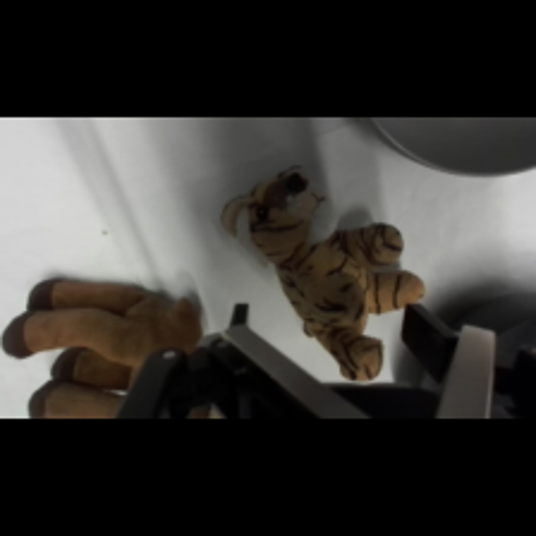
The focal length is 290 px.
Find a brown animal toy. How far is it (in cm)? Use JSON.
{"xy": [333, 285], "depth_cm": 16.6}
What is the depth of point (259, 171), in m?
0.210
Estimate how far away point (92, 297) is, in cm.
21.4
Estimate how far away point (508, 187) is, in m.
0.222
